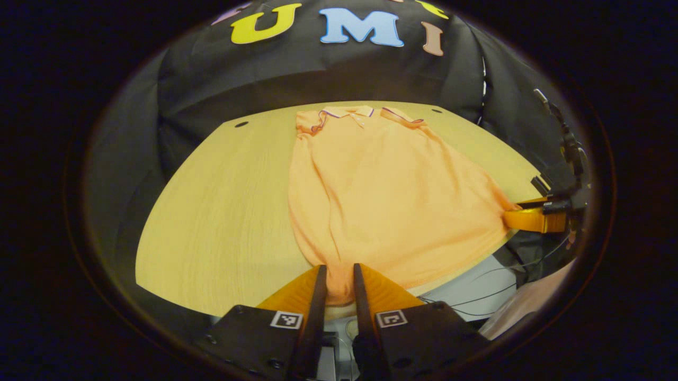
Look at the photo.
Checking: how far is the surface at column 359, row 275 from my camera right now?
approx. 115 millimetres
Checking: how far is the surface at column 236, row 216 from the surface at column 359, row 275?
approx. 183 millimetres
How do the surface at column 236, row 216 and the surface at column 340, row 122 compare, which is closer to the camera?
the surface at column 236, row 216
